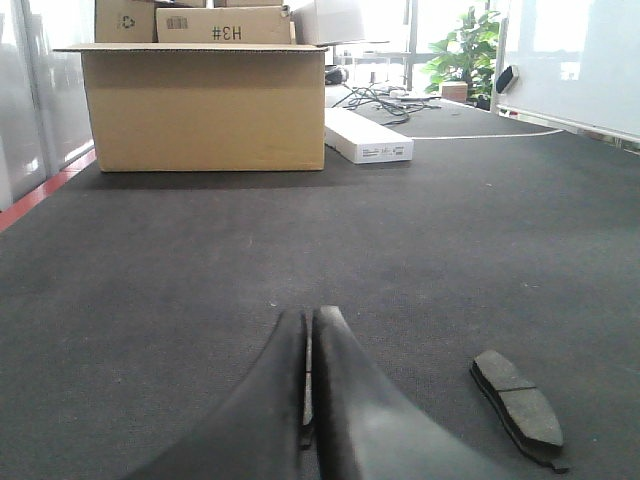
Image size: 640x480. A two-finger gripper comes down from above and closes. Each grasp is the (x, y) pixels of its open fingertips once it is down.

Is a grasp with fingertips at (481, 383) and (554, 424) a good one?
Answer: No

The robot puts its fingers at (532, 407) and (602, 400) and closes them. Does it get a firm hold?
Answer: No

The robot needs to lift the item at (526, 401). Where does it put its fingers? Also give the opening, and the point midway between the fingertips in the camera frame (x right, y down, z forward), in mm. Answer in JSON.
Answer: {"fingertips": [[479, 405], [552, 400]], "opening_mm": 57, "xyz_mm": [155, 137, 369]}

